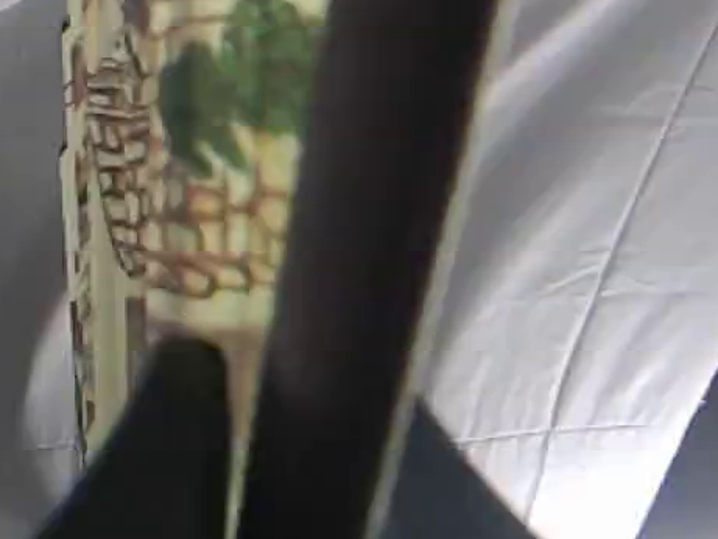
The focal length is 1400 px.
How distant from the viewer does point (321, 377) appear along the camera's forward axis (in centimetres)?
8.8

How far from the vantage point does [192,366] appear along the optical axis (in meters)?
0.11

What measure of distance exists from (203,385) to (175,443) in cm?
1.1

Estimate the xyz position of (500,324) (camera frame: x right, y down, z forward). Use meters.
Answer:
(0.184, 0.070, 1.884)

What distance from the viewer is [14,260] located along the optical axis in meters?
1.68

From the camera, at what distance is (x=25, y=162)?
1.56 meters

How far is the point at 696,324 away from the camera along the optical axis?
195.9 cm

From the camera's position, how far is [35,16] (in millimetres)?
1396

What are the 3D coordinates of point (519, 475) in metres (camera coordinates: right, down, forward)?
(0.234, 0.300, 2.154)

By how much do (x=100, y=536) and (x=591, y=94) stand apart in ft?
5.13

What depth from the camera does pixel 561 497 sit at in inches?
87.33

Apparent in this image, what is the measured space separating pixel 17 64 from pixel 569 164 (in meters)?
0.66

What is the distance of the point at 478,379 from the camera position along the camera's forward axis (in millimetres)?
1960

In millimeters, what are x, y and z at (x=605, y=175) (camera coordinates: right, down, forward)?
(294, -114, 1710)

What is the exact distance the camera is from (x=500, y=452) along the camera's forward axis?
6.871ft
